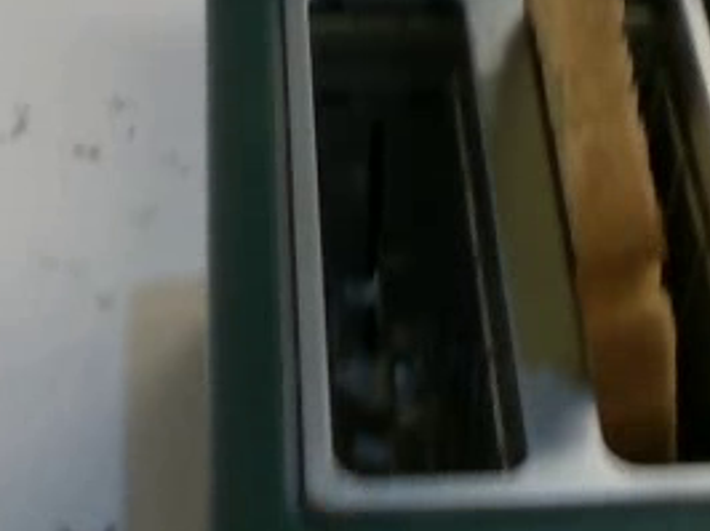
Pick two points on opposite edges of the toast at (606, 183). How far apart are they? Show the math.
True span ≈ 1.6 cm
Edges: (561, 191), (653, 175)
Span in the image = √((653 - 561)² + (191 - 175)²) = 93 px
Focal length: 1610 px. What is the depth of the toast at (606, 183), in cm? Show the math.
Depth = focal length · true span / span in the image = 1610 · 1.6 / 93 = 27.7 cm
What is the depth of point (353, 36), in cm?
37.9
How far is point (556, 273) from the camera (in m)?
0.315
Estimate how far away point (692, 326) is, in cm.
34.7
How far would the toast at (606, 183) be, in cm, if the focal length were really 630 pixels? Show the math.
Depth = focal length · true span / span in the image = 630 · 1.6 / 93 = 10.8 cm
